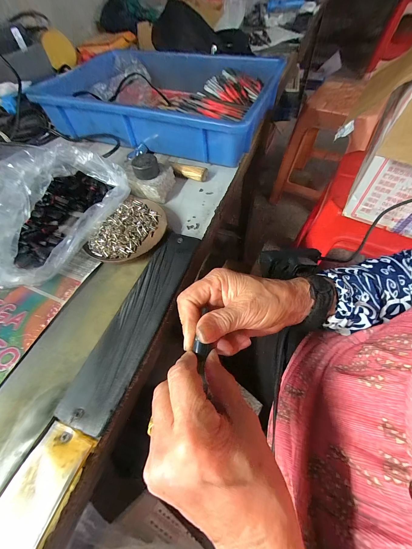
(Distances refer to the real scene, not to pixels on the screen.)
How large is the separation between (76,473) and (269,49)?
3.742 ft

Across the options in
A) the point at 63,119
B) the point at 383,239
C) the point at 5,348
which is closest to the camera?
the point at 5,348

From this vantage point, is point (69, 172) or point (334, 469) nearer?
point (334, 469)

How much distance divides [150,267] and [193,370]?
15.7 cm

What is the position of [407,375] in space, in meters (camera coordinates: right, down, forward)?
(0.140, 0.070, 0.156)

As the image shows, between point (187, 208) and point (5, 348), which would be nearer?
point (5, 348)

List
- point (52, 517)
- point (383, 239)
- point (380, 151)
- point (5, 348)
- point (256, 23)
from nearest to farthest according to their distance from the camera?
point (52, 517)
point (5, 348)
point (380, 151)
point (383, 239)
point (256, 23)

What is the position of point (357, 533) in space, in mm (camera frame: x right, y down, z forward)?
(98, 168, 145)

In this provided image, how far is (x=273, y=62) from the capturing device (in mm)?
451

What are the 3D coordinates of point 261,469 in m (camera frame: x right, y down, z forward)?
(0.030, 0.106, 0.121)

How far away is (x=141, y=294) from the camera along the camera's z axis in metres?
0.254

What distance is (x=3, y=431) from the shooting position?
0.638 ft

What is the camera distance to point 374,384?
0.173 metres

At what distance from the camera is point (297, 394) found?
0.852 ft

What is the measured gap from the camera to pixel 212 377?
6.41 inches

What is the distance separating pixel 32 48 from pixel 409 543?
0.938m

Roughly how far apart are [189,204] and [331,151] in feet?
4.476

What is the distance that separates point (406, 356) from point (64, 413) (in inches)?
11.00

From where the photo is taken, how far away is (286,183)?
1.198 m

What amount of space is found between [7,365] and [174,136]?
1.302 ft

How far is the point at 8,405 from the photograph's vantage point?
20.6 centimetres

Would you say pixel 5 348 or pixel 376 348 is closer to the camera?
pixel 376 348

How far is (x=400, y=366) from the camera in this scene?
0.164 metres
